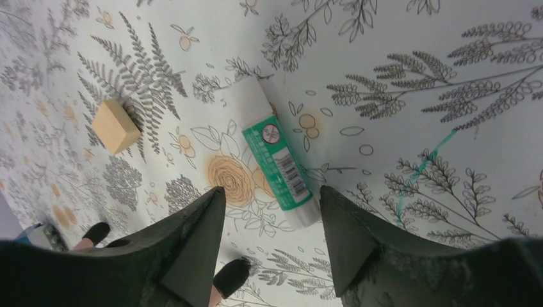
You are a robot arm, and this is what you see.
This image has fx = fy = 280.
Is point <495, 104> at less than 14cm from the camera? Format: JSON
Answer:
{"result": true}
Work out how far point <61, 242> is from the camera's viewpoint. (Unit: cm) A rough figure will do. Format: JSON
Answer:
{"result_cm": 44}
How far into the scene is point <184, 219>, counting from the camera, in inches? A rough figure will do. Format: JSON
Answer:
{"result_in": 4}
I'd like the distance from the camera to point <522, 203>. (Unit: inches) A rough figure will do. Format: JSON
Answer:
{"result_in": 4}
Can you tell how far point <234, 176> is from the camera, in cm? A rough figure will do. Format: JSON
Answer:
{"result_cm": 18}
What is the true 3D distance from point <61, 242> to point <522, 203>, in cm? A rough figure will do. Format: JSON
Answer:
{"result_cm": 56}
